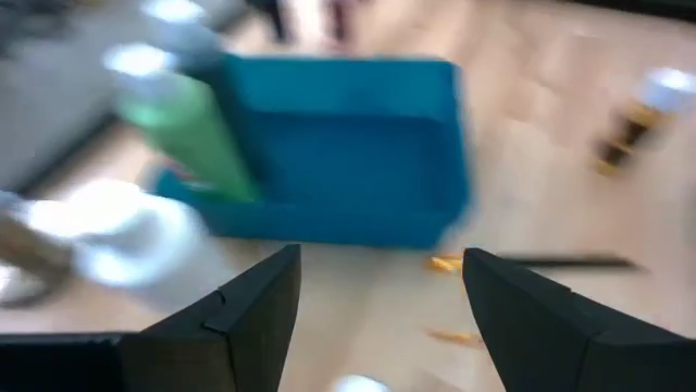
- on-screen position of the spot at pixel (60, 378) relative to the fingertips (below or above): below
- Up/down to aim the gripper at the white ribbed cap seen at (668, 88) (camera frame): up
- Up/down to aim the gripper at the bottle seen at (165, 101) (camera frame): up
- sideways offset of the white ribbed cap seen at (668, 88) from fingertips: 23.1 centimetres right
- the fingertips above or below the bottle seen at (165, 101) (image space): below
